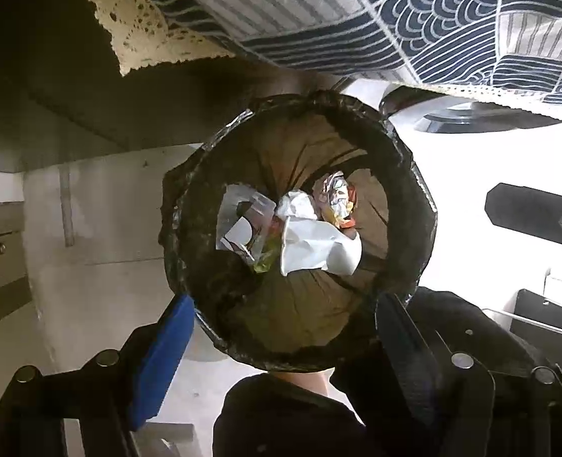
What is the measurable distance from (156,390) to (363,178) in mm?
295

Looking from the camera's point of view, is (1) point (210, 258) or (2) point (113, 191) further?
(2) point (113, 191)

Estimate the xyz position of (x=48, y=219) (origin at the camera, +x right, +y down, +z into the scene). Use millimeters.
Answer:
(-633, -18, 674)

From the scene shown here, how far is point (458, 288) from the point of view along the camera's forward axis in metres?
0.95

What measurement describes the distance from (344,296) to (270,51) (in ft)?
0.90

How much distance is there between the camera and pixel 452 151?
0.84m

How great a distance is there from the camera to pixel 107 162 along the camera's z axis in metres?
0.69

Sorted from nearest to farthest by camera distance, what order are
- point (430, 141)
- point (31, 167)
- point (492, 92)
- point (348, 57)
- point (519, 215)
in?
point (519, 215) < point (348, 57) < point (492, 92) < point (31, 167) < point (430, 141)

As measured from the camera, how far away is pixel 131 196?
2.355 ft

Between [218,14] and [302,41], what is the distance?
0.04m

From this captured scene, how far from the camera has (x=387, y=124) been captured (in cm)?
25.6

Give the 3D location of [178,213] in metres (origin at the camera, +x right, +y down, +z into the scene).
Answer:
(-0.079, -0.011, 0.232)

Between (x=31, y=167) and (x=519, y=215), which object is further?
(x=31, y=167)

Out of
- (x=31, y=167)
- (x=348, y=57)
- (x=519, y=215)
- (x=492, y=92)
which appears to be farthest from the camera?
(x=31, y=167)

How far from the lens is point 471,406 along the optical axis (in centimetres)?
5.3

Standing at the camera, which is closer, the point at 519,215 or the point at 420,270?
the point at 519,215

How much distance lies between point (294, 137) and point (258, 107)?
2.38 inches

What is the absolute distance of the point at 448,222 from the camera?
884 mm

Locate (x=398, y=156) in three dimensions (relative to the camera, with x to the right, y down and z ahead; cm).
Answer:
(10.9, -6.6, 26.8)

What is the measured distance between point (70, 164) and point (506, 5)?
0.89 m

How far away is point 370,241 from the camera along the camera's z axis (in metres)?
0.34

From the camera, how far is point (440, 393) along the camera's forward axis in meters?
0.06

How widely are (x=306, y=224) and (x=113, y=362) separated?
274mm
